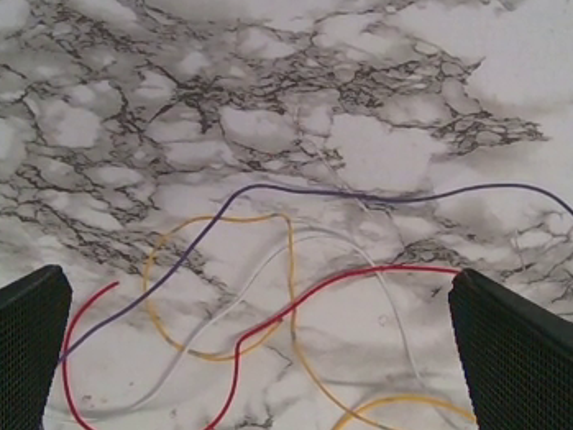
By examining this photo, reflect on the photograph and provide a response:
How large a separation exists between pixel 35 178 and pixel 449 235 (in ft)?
0.686

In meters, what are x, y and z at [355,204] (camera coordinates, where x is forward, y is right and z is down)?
(0.331, 0.035, -0.006)

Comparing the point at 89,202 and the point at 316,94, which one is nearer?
the point at 89,202

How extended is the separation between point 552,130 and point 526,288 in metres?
0.093

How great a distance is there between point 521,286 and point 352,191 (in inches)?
4.01

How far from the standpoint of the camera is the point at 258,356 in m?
0.304

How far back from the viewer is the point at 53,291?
140 mm

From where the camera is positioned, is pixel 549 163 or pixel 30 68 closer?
pixel 30 68

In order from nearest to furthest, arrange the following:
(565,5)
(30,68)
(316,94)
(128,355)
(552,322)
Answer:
(552,322) < (128,355) < (30,68) < (316,94) < (565,5)

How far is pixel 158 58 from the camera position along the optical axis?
32.8cm

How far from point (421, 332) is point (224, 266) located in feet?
0.339

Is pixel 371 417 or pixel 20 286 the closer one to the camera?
pixel 20 286

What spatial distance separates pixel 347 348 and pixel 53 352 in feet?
0.637

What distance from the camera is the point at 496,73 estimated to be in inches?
14.46

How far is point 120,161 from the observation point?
1.021 feet

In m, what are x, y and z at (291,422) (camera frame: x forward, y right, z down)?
(0.300, 0.002, 0.096)

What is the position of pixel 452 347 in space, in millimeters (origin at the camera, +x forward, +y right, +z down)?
(324, 82, 66)

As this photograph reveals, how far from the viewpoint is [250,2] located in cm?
34.6

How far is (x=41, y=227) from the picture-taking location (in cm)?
29.7

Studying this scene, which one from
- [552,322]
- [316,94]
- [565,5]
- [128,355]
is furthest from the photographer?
[565,5]

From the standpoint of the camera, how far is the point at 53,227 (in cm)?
29.8

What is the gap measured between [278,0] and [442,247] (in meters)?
0.159

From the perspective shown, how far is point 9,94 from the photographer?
30.8cm
